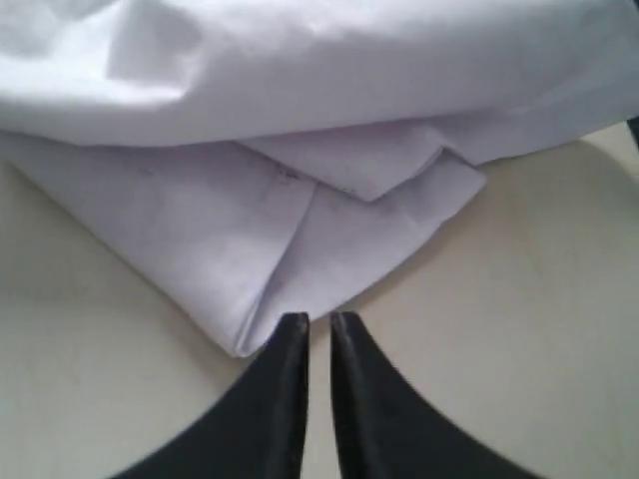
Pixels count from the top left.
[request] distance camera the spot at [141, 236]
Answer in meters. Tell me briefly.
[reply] The spot at [141, 236] sits 0.191 m from the camera.
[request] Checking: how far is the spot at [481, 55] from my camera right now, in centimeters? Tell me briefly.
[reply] The z-distance from the camera to the spot at [481, 55] is 18.9 cm.
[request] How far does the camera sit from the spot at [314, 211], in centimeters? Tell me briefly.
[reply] Relative to the camera, the spot at [314, 211] sits at a depth of 20.6 cm.
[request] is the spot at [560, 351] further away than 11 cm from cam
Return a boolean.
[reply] true
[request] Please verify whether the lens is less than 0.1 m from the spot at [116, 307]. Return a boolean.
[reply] false
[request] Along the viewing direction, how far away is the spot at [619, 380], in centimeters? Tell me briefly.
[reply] The spot at [619, 380] appears at a camera distance of 19.4 cm.
